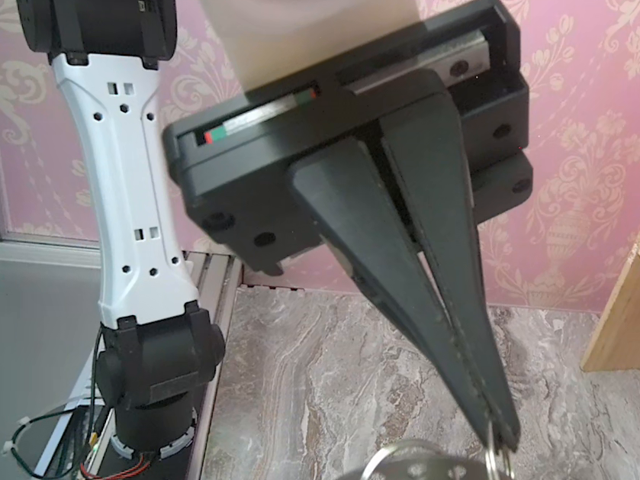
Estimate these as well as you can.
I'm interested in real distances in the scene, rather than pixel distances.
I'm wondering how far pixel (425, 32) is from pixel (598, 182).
77.0cm or so.
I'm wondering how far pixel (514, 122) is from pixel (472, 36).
3.0cm or so.
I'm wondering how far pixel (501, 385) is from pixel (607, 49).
74.2cm or so.
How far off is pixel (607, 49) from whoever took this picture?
Maybe 67.9cm.
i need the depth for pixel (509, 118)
15.7cm, roughly.
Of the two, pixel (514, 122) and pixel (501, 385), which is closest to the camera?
The closer one is pixel (501, 385).
